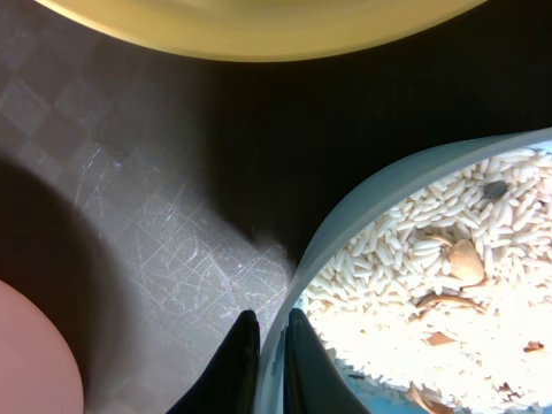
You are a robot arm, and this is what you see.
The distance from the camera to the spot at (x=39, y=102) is 4.1 inches.
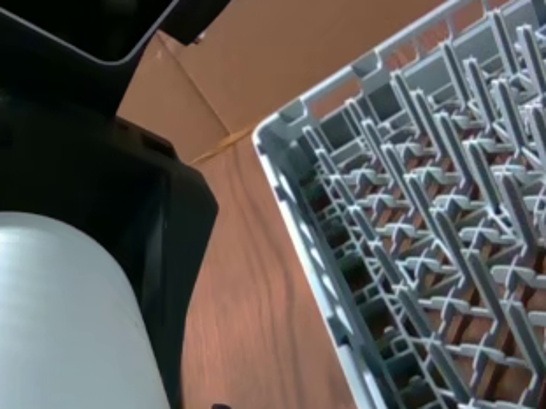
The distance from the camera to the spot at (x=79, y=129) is 6.0 inches.
